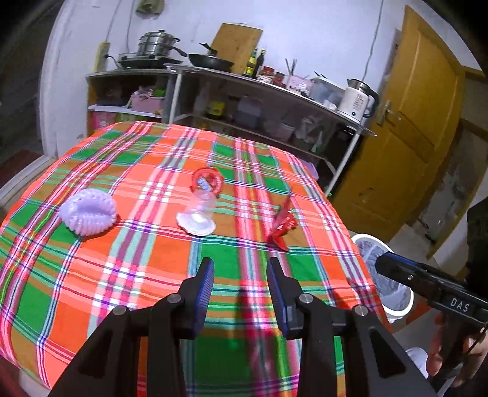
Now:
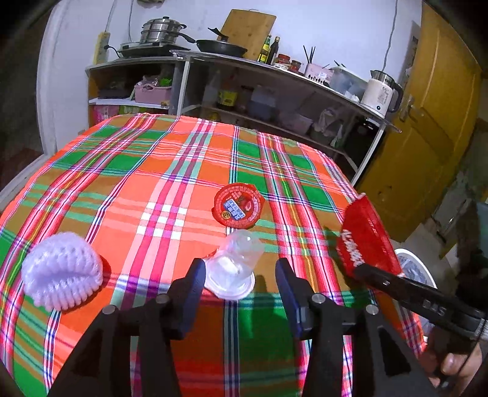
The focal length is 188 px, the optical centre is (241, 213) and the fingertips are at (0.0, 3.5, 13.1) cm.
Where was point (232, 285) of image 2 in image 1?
[198, 227]
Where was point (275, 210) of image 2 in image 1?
[236, 190]
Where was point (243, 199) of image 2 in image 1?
[210, 177]
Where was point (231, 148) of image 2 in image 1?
[210, 150]
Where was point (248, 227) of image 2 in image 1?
[214, 197]
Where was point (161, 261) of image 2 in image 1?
[154, 213]
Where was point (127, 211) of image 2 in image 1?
[132, 186]
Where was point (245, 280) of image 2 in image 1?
[208, 225]
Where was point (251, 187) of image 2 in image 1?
[216, 170]
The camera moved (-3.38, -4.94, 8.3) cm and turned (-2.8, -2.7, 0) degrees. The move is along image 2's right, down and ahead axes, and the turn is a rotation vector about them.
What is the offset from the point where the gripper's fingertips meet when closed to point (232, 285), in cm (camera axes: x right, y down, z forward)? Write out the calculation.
Match in image 1: (198, 227)
Lens distortion: small
Without the rotation = (198, 227) rotated by (2.8, 2.7, 0) degrees = (207, 218)
Parallax in y = 218 - 285 = -67 px
Pixels from centre = 218 - 213 = 5 px
Depth = (focal length * move down - pixels from centre * move ahead) / parallax = (188 * (-4.94) - 5 * 8.3) / (-67) = (-928.72 - 41.5) / (-67) = -970.22 / (-67) = 14.5 cm
Right of the camera ≈ -0.8 cm
Down from the camera ≈ 5.9 cm
From the fingertips = (right, down, depth) - fingertips = (-0.8, 5.9, 14.5) - (0.0, 3.5, 13.1) = (-0.8, 2.4, 1.4) cm
Between the fingers? no
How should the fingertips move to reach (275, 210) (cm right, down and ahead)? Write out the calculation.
Match in image 1: (236, 190)
Lens distortion: small
Without the rotation = (236, 190) rotated by (2.8, 2.7, 0) degrees = (245, 181)
Parallax in x = 245 - 275 = -30 px
Pixels from centre = 245 - 241 = 4 px
Depth = (focal length * move right - pixels from centre * move ahead) / parallax = (188 * (-3.38) - 4 * 8.3) / (-30) = (-635.44 - 33.2) / (-30) = -668.64 / (-30) = 22.3 cm
Right of the camera = (x - centre x) * depth / focal length = (275 - 241) * 22.3 / 188 = 4.0 cm
Down from the camera = (y - centre y) * depth / focal length = (210 - 213) * 22.3 / 188 = -0.4 cm
From the fingertips = (right, down, depth) - fingertips = (4.0, -0.4, 22.3) - (0.0, 3.5, 13.1) = (4.0, -3.9, 9.2) cm
Between the fingers? no
